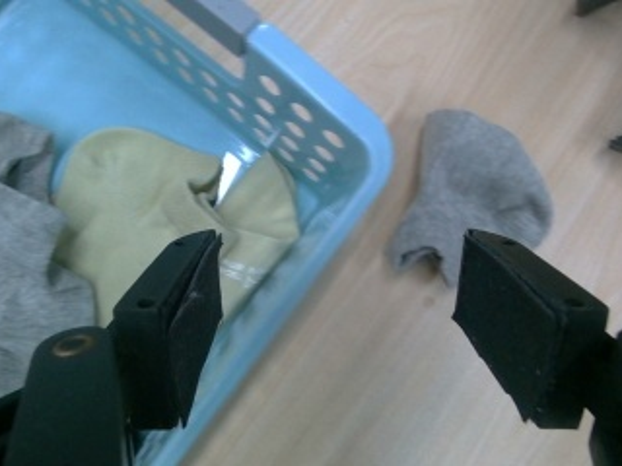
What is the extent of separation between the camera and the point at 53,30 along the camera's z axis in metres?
0.21

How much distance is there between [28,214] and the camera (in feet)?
0.57

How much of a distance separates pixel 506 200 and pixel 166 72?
176 millimetres

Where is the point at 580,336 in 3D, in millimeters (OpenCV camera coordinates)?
(43, 17, 68)

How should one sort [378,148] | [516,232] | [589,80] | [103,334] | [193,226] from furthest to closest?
[589,80] → [516,232] → [193,226] → [378,148] → [103,334]

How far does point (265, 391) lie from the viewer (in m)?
0.21

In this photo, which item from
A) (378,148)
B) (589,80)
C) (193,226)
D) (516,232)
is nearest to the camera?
(378,148)

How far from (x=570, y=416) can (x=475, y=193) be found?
0.14 meters

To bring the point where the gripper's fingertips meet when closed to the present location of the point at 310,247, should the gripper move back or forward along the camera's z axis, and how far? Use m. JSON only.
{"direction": "forward", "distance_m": 0.031}

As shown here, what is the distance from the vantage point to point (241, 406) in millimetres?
206

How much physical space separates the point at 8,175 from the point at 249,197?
10.8 centimetres

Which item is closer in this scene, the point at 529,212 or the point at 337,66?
the point at 529,212

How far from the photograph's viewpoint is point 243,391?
20.7 cm

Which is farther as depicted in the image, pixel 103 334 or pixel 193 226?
pixel 193 226

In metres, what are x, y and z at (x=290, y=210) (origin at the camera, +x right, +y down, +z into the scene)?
(-0.010, -0.011, 0.200)

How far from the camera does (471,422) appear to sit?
225 mm

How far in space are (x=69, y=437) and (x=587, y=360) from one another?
0.08 m

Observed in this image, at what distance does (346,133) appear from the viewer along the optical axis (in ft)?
0.47

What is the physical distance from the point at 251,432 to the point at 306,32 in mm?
211

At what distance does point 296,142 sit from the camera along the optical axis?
0.588 feet

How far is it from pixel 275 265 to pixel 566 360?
0.425 feet

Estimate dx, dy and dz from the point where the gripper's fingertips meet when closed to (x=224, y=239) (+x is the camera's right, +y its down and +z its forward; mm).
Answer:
(-44, -5, 66)

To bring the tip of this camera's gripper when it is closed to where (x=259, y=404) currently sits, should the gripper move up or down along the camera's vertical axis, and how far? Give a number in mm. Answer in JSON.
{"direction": "down", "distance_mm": 77}

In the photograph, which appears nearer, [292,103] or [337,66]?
[292,103]

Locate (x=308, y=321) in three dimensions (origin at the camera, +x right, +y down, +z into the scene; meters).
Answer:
(-0.002, 0.045, 0.215)

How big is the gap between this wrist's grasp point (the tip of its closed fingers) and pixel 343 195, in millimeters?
58

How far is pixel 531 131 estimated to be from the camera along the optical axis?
246mm
